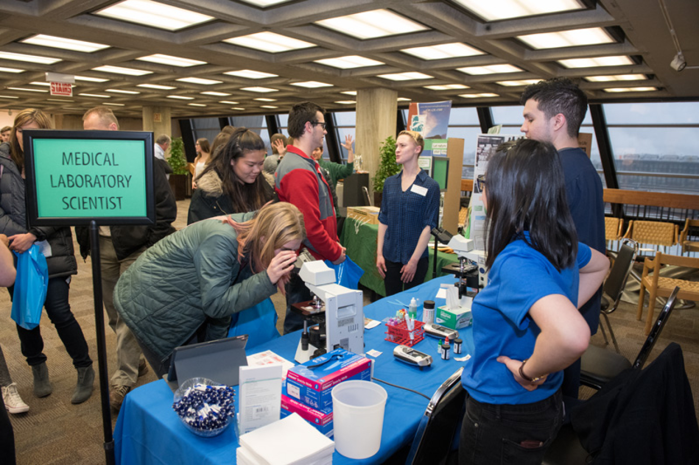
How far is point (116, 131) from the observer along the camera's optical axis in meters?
1.31

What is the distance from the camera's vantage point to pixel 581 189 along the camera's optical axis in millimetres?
1582

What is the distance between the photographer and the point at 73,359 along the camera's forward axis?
257 cm

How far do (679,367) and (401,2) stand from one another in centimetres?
319

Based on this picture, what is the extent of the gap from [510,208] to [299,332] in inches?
43.3

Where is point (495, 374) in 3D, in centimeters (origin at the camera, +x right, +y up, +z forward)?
(37, -36, 111)

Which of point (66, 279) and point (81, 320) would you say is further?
point (81, 320)

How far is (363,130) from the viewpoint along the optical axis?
838cm

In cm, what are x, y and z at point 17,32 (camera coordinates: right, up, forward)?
(-354, 213, 466)

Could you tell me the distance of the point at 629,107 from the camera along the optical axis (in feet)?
26.1

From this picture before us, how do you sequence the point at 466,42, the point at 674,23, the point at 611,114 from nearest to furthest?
the point at 674,23
the point at 466,42
the point at 611,114

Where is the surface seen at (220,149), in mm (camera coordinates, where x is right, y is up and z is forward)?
(-695, 445, 2346)

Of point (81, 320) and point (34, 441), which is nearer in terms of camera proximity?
point (34, 441)

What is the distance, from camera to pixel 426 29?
14.4 ft

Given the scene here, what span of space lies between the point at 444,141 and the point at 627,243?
6.14 feet

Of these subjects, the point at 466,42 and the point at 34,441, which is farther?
the point at 466,42

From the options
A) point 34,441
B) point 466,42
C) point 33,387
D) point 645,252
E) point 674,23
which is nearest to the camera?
point 34,441

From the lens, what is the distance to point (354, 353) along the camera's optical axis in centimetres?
146

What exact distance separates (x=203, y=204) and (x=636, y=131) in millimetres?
8474

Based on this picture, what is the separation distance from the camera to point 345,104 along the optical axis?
1138cm

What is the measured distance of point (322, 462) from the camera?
103cm

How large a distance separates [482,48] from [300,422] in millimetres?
4687

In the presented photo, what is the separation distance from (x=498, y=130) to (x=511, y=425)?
2740mm
